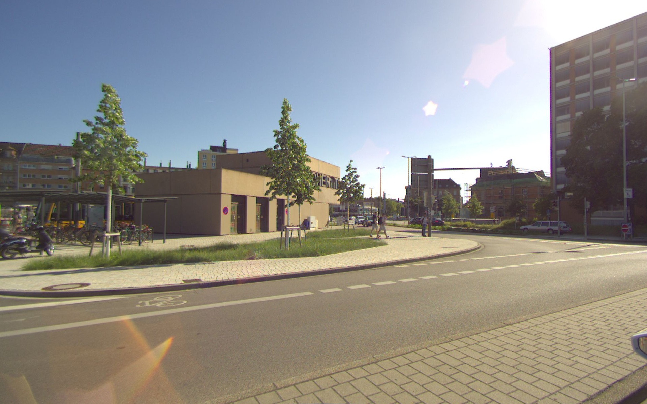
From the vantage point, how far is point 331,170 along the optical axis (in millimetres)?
41150

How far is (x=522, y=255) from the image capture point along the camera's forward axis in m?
11.8

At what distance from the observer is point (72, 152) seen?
1125cm

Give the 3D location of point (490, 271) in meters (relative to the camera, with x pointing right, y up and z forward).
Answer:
(4.17, -1.64, 8.42)

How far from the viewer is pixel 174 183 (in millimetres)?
25022

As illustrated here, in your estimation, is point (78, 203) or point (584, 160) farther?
point (584, 160)

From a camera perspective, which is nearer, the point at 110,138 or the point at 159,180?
the point at 110,138

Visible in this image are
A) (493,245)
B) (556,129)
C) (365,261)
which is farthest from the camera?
(556,129)

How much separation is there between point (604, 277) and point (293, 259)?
25.8 ft

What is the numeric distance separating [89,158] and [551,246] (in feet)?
60.2

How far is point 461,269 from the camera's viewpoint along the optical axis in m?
8.70

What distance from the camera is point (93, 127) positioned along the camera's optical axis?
11.1 metres

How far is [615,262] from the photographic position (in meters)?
9.88

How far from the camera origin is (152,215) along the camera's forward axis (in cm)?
2593

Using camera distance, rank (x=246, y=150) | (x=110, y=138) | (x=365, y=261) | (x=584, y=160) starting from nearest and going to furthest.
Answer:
(x=365, y=261)
(x=110, y=138)
(x=246, y=150)
(x=584, y=160)

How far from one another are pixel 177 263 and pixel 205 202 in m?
14.6

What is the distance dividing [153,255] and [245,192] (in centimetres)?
1495

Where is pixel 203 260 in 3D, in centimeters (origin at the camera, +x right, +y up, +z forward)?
(-385, -170, 1042)

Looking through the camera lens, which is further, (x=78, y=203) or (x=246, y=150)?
(x=246, y=150)

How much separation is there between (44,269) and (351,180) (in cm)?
2001

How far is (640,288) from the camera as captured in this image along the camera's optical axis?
5847 millimetres

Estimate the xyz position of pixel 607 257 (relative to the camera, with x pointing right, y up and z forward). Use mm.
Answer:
(9392, -1695, 11088)

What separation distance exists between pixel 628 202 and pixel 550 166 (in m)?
31.4
